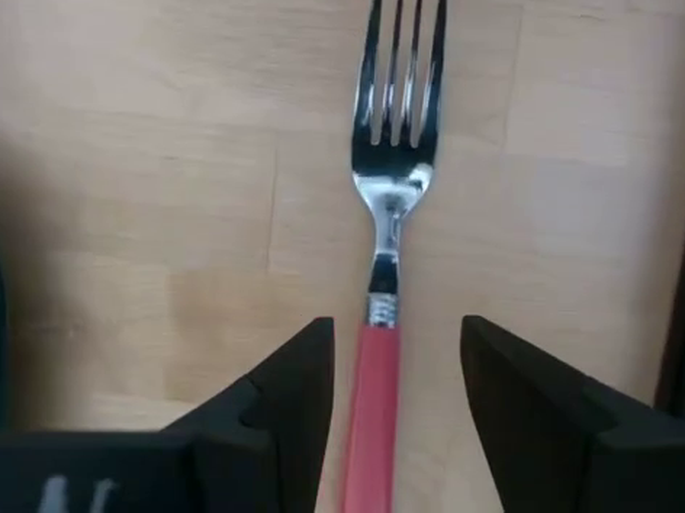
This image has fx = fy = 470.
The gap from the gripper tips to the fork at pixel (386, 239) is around 3.6 centimetres.
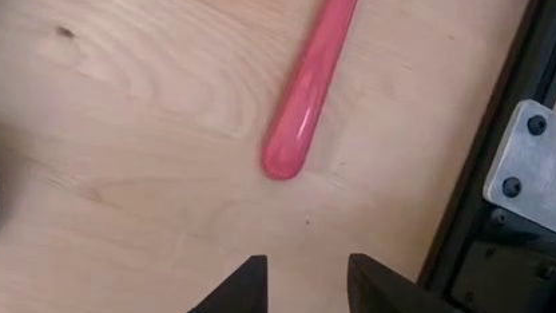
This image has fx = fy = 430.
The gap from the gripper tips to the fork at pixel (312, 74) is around 9.9 centimetres.
